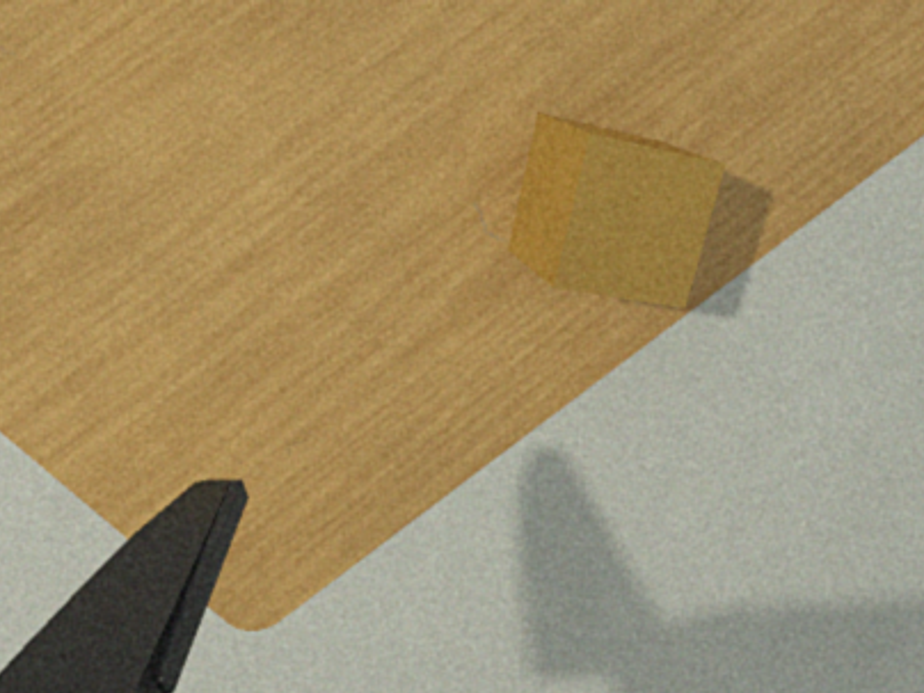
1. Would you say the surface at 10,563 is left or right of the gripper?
left
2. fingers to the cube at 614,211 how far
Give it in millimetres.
87 millimetres
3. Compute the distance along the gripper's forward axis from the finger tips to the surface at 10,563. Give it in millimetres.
39 millimetres
